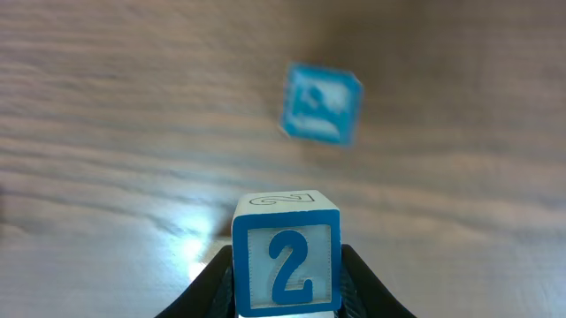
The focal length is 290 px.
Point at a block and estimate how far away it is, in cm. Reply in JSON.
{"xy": [286, 222], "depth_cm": 7.7}
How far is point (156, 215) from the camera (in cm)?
16.8
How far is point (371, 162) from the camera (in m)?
0.16
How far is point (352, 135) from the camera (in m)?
0.16
